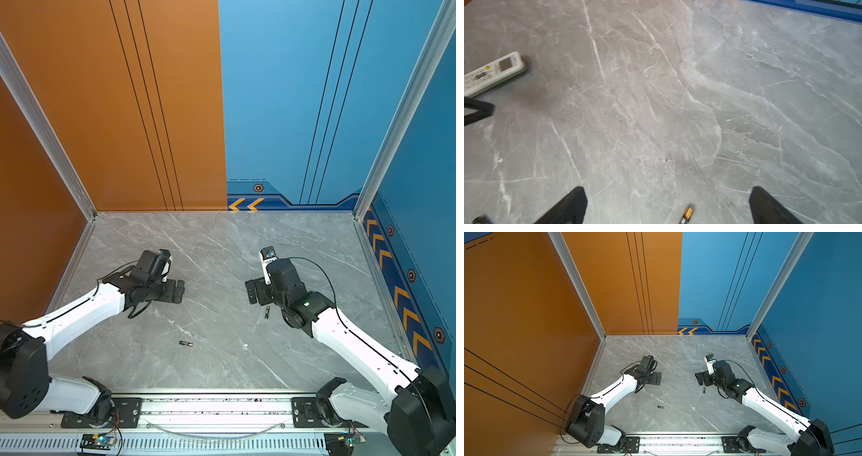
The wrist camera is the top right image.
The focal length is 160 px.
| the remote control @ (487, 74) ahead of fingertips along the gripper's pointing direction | 25 cm |
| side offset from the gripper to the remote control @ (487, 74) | left 35 cm |
